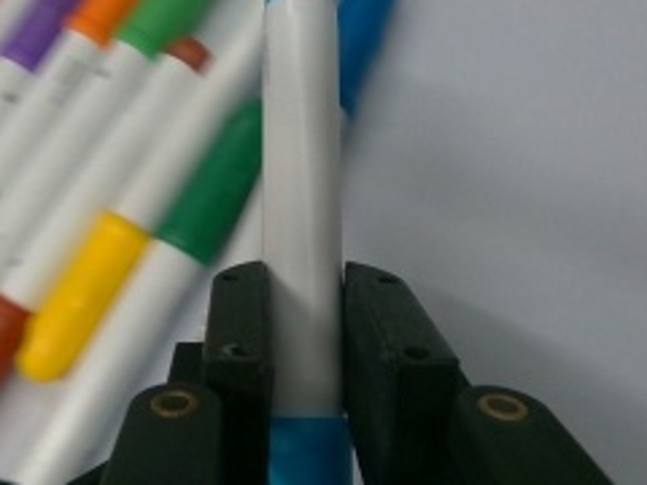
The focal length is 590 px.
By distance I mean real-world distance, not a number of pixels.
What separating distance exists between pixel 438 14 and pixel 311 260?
11.4cm

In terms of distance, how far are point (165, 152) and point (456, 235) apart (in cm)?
7.9

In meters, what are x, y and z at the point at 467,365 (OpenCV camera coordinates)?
(0.034, 0.029, 0.144)

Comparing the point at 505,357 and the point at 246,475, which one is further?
the point at 505,357

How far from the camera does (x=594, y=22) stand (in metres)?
0.170

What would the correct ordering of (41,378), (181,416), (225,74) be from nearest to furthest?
(181,416) → (41,378) → (225,74)

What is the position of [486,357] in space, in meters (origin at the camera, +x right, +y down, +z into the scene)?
(0.038, 0.027, 0.145)

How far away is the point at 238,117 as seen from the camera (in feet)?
0.518

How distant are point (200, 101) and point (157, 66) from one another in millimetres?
19

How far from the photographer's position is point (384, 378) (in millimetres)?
74

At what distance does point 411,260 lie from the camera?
15.4 cm

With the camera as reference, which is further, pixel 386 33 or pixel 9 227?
pixel 386 33

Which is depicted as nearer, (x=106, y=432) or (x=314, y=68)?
(x=314, y=68)

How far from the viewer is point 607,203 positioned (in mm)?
154

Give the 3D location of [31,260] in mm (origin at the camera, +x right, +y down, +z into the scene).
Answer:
(-79, 5, 149)

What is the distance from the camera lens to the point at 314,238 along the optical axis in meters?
0.093

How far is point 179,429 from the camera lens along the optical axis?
2.44 inches

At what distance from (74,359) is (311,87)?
0.308 ft

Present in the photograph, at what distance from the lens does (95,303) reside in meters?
0.144

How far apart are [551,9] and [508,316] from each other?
88 mm

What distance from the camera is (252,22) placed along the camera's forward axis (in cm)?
16.7

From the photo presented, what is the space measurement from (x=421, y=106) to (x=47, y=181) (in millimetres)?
107

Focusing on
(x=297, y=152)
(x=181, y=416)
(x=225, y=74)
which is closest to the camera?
(x=181, y=416)
